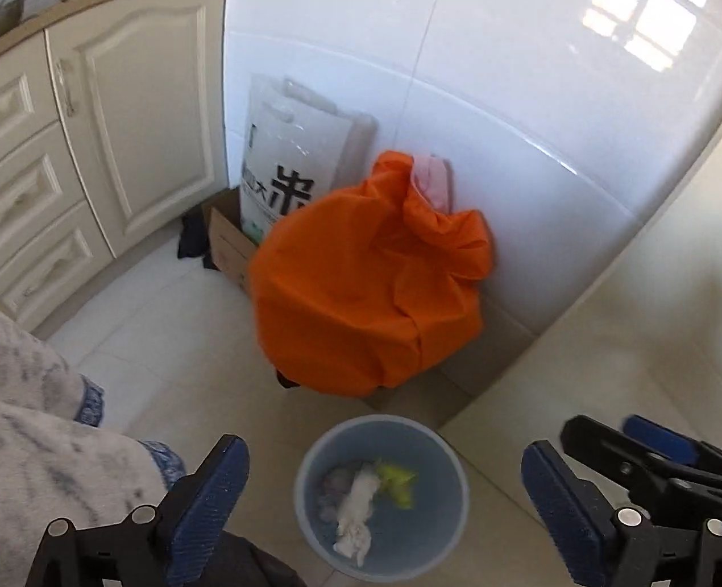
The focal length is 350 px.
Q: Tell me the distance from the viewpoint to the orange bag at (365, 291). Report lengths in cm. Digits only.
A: 51.0
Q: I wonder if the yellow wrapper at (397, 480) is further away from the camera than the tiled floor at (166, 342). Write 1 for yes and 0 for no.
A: 0
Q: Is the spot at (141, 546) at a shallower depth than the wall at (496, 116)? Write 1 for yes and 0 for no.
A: 1
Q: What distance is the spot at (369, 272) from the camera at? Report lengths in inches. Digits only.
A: 20.4
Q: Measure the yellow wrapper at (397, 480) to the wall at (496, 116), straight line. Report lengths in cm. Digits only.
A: 63.2
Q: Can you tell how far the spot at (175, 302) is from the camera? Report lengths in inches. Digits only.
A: 33.3
